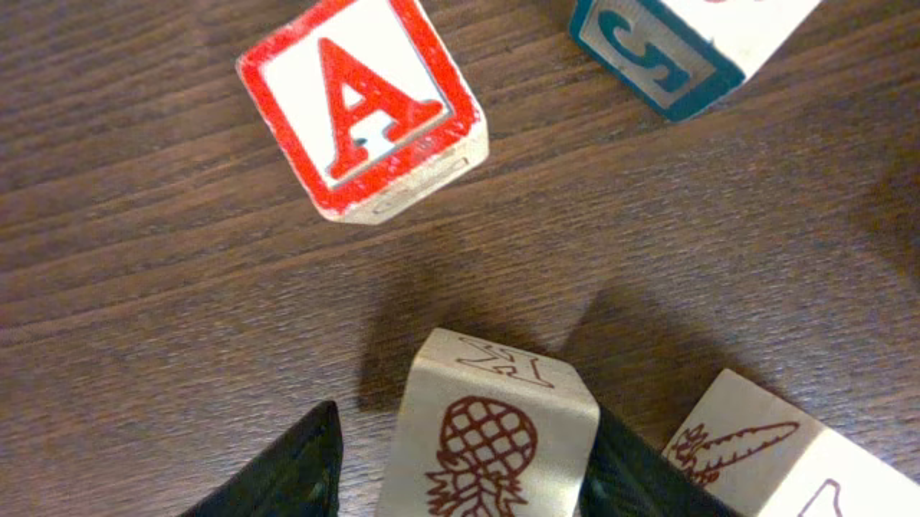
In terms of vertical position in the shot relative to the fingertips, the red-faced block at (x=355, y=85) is further up.
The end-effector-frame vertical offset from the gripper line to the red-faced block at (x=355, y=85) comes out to 6.5cm up.
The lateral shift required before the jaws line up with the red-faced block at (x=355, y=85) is 1.6cm to the left.
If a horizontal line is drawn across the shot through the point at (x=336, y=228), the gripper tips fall below it.
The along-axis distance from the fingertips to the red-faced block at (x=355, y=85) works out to 0.9cm.
